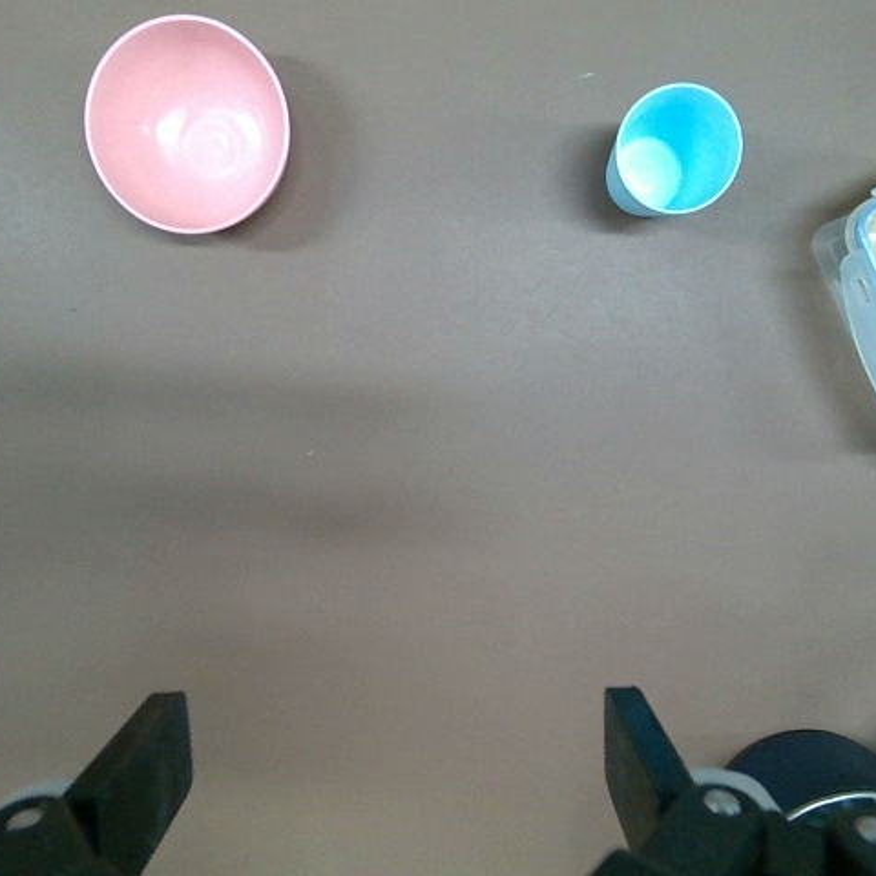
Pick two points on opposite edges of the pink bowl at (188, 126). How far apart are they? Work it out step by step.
True size ~ 13.9 cm
Edge pixels: (84, 124), (289, 124)
Size in the image = 289 - 84 = 205 px
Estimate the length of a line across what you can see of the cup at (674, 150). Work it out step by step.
True size ~ 8.7 cm
Edge pixels: (674, 84), (674, 214)
Size in the image = 214 - 84 = 130 px
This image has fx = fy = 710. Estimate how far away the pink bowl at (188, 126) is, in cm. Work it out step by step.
Depth = focal length * true size / size in the image = 710 * 13.9 / 205 = 48.1 cm
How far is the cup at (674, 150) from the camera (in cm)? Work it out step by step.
Depth = focal length * true size / size in the image = 710 * 8.7 / 130 = 47.5 cm
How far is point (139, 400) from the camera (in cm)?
55.1
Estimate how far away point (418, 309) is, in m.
0.534
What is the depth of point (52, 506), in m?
0.568
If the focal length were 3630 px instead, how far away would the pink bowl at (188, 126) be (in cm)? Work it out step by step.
Depth = focal length * true size / size in the image = 3630 * 13.9 / 205 = 246.1 cm
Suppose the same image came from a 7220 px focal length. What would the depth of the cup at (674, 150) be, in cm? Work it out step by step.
Depth = focal length * true size / size in the image = 7220 * 8.7 / 130 = 483.2 cm
